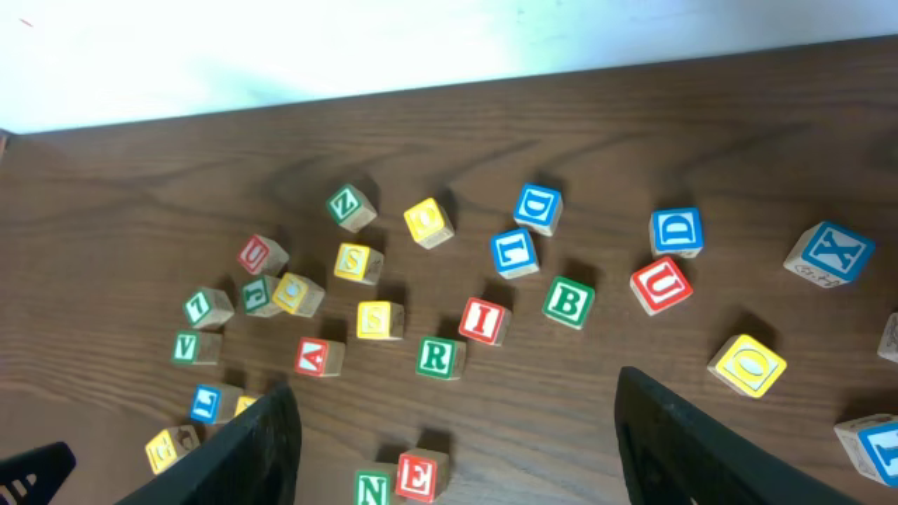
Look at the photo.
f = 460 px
What is the distance that the fingertips are from the yellow block near [351, 267]? (in mm) Leave out the unit.

317

tool tip to the cube near [428, 223], distance please
(in mm) Leave out the unit.

297

